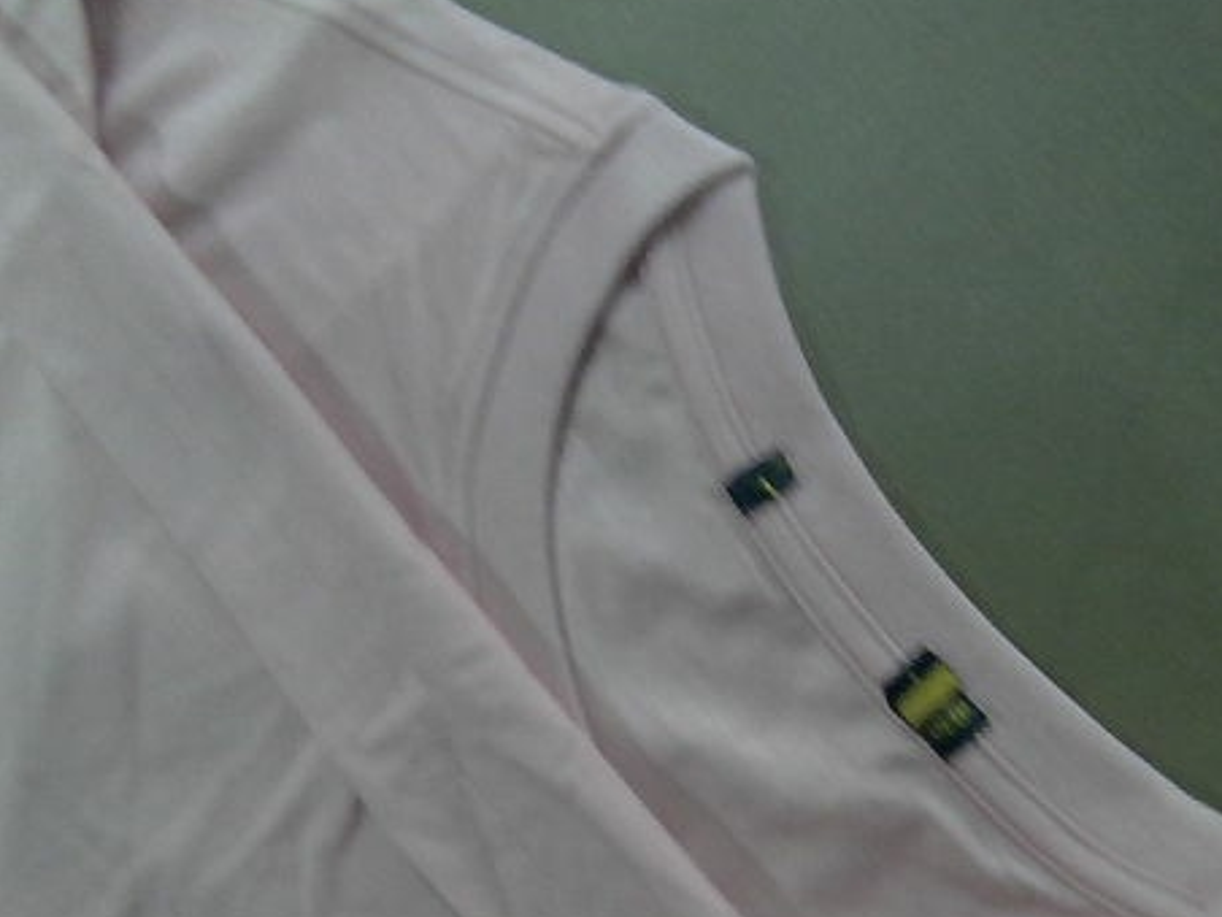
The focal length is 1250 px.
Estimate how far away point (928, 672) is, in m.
0.225
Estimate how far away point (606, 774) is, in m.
0.229
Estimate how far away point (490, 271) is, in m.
0.247
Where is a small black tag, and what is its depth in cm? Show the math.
Pixel: (758, 485)
Edges: (732, 501), (789, 465)
Apparent size = √((789 − 732)² + (501 − 465)²) = 67 px
Physical size ≈ 1.3 cm
Depth = focal length × physical size ÷ apparent size = 1250 × 1.3 ÷ 67 = 24.3 cm
